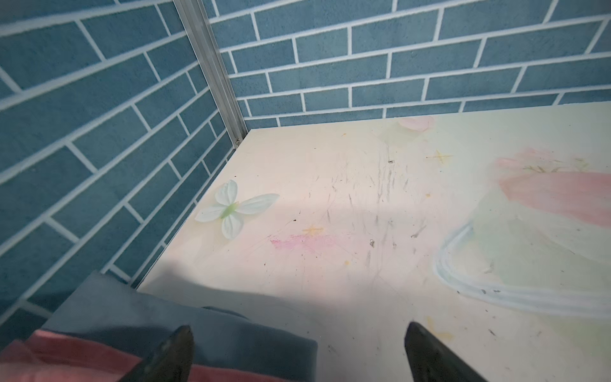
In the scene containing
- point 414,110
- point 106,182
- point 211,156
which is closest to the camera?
point 106,182

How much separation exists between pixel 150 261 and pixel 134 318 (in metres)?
0.19

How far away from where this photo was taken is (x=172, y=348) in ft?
0.25

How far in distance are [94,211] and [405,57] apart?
1.538 ft

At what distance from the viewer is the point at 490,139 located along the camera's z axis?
29.7 centimetres

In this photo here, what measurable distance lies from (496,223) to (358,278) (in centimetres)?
14.8

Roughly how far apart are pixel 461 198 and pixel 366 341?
0.603 ft

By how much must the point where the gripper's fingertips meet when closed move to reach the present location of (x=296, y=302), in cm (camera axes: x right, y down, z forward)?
(-0.1, 3.2, 10.1)

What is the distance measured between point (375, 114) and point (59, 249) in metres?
0.48

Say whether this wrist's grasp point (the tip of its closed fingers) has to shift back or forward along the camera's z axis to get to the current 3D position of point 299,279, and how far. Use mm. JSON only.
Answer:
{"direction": "forward", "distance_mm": 116}

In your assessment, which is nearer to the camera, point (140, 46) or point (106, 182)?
point (106, 182)

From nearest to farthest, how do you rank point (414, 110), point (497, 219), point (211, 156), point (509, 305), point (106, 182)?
point (509, 305) → point (497, 219) → point (106, 182) → point (414, 110) → point (211, 156)

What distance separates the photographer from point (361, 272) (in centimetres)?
20.3

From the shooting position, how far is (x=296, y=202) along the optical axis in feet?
0.93

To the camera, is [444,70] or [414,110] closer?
[444,70]

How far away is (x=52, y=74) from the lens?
220 mm

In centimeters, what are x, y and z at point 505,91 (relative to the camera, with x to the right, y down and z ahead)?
(32.1, -16.5, 33.1)

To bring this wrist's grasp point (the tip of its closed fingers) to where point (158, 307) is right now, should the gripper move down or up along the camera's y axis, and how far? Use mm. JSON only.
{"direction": "down", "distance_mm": 21}

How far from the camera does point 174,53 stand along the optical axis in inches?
13.80

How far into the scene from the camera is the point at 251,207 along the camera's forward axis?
29.5 cm

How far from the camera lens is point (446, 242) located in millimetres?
207

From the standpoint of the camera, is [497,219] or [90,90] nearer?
[497,219]

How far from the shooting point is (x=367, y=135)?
363 millimetres

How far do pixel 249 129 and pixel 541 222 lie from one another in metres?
0.46

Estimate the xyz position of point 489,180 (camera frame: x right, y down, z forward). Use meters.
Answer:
(0.223, -0.028, 0.249)

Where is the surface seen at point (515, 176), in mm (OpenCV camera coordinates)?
(250, -31, 245)

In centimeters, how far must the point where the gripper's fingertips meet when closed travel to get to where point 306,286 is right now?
11.3
